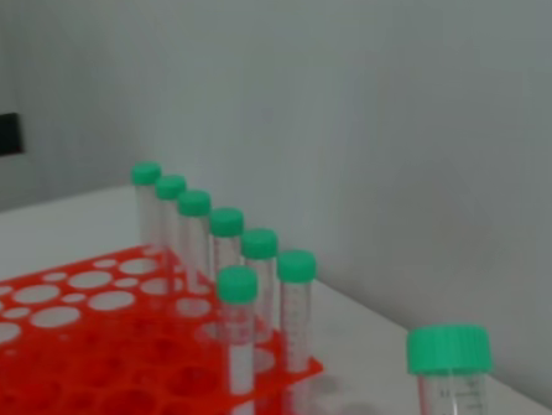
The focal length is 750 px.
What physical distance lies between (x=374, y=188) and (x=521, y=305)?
0.453ft

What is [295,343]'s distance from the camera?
408mm

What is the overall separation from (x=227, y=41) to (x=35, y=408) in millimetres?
370

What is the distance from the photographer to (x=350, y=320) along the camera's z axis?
590 millimetres

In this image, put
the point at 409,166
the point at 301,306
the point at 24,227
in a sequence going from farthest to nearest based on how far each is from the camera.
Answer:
the point at 24,227 → the point at 409,166 → the point at 301,306

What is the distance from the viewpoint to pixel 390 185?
556 mm

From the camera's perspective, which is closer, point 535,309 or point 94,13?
point 535,309

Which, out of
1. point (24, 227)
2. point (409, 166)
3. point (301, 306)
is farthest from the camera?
point (24, 227)

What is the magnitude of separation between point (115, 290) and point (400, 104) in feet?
0.771

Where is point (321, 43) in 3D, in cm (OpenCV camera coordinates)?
(3.4, -12.5, 57.2)

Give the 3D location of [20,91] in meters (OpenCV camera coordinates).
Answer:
(-0.343, -0.156, 1.014)

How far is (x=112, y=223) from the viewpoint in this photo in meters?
0.735

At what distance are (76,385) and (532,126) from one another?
1.001ft

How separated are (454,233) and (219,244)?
177mm

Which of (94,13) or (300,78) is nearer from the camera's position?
(300,78)

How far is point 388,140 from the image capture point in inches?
21.51

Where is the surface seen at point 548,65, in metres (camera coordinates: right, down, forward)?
(0.159, -0.083, 0.440)

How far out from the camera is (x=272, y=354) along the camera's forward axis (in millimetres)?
427

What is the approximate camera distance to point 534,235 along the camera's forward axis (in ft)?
1.566

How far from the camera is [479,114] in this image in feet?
1.583

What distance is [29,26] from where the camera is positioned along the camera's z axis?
0.944m

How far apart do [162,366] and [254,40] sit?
30.8 centimetres

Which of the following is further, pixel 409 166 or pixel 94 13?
pixel 94 13
